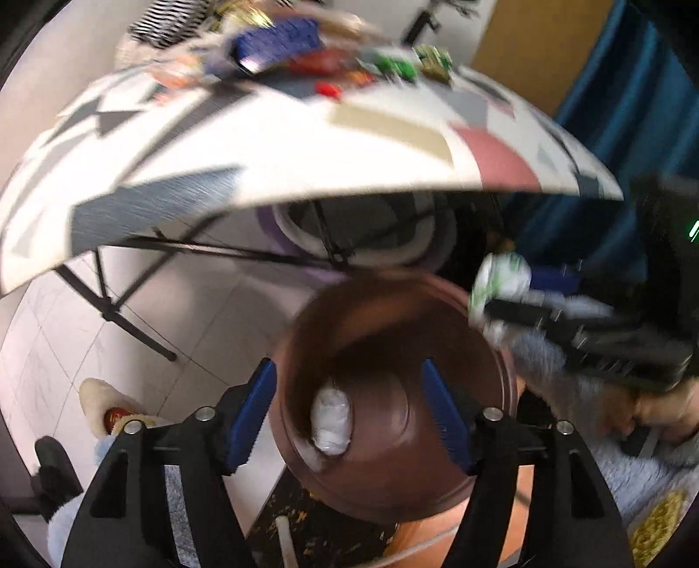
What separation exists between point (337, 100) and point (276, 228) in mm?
338

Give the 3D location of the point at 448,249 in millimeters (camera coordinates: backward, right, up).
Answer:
(-526, 207, 84)

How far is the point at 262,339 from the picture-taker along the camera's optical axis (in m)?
0.57

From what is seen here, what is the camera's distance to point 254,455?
44.9 centimetres

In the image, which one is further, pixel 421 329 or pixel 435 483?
pixel 421 329

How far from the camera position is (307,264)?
361 millimetres

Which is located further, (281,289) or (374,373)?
(281,289)

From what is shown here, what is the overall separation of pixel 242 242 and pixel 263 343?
0.30 meters

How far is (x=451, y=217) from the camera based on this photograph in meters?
0.57

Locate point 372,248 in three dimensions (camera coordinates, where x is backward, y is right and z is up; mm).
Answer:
(-466, 43, 73)

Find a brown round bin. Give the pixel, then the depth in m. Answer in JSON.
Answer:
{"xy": [393, 393], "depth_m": 0.426}

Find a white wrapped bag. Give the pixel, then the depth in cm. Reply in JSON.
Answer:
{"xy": [330, 417], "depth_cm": 36.4}

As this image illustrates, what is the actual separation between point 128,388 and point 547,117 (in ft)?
3.67

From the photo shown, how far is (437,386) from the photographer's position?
10.1 centimetres

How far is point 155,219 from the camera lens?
104 millimetres

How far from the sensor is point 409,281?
11.42 inches

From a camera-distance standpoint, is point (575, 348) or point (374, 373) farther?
point (374, 373)

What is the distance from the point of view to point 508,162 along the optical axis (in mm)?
174

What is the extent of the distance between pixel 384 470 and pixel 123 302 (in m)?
0.45
